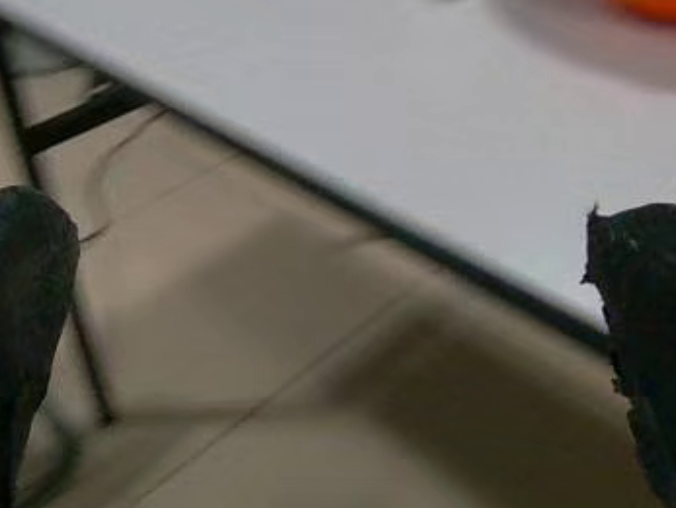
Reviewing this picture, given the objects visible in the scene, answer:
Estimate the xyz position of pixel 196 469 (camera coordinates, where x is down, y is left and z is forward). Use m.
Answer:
(0.267, 0.177, 1.011)

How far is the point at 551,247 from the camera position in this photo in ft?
0.937

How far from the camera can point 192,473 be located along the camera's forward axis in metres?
1.008

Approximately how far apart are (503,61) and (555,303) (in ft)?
0.585

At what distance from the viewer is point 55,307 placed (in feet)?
0.298

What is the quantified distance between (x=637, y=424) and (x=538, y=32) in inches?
14.44

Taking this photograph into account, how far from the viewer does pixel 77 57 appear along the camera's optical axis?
45.9 cm

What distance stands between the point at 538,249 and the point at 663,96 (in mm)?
132

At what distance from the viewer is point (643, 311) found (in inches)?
3.49

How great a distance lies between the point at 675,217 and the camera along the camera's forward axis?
0.089 meters

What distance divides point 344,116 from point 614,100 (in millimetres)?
123

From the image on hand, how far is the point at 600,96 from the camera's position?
37.0cm

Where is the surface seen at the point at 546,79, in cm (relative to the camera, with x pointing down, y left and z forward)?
(-8.5, -10.0, 38.6)

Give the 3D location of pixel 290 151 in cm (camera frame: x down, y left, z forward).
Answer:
(-4.5, 2.1, 34.6)

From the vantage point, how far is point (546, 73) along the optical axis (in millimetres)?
389

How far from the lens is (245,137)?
1.180 ft
